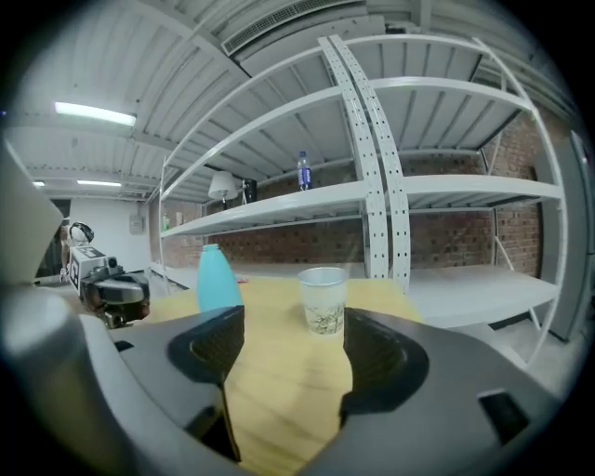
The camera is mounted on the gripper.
Depth to the spot at [296, 267], please. (Unit: millimetres) No need to be exact. -> 1092 mm
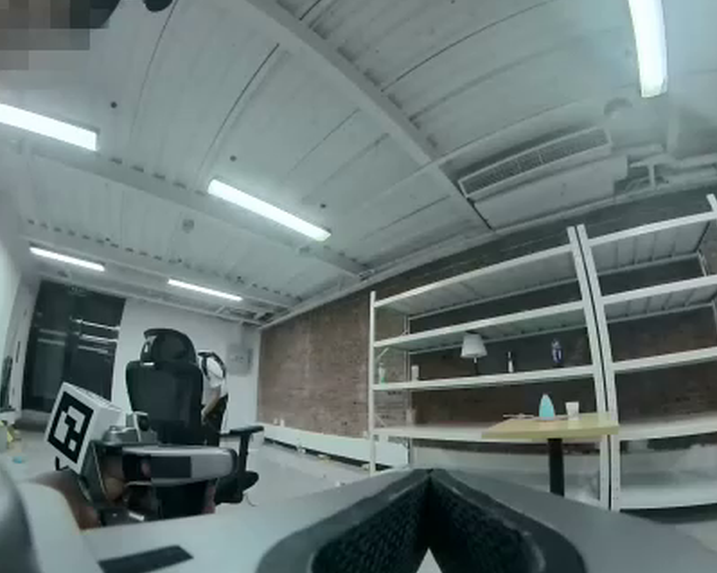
Depth to the spot at [678, 336], please. (Unit: millimetres) No need to be exact. -> 1111 mm
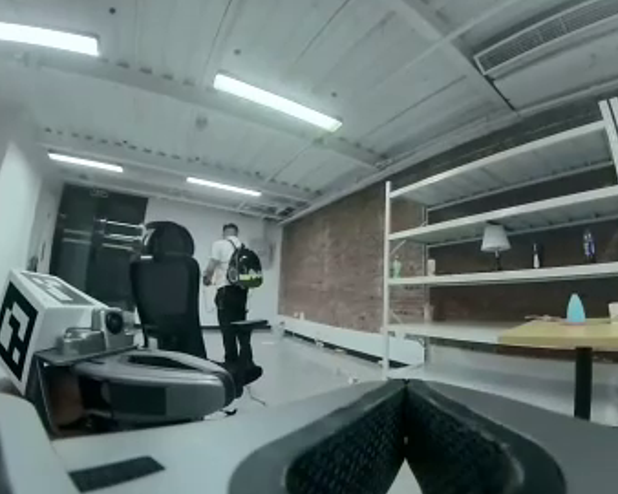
Depth to the spot at [275, 75], please. (Unit: millimetres) No need to be exact. -> 2508 mm
